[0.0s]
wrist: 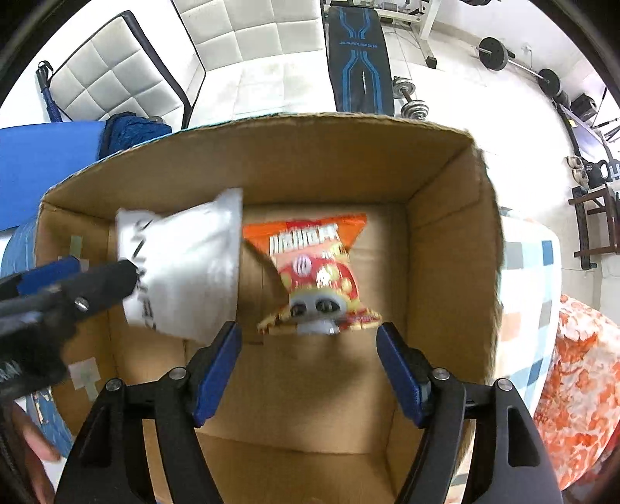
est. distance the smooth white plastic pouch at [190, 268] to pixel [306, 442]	19 cm
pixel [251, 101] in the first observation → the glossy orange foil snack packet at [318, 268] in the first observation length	61 cm
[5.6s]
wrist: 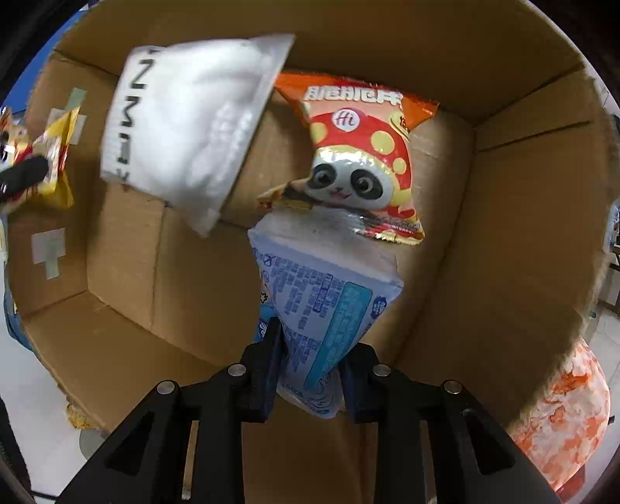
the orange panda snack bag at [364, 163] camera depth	9 cm
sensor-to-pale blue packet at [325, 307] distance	8 cm
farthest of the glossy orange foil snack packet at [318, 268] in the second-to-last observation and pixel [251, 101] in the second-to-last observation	pixel [251, 101] in the second-to-last observation
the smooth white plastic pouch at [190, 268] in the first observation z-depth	15 cm
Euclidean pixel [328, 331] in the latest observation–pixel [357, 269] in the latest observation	2 cm
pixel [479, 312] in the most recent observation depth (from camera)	9 cm
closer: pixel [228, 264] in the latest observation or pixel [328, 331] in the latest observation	pixel [328, 331] in the latest observation
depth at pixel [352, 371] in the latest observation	8 cm
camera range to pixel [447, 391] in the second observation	6 cm
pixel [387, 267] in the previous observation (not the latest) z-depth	18 cm
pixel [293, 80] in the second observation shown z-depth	10 cm
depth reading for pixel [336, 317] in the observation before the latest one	15 cm
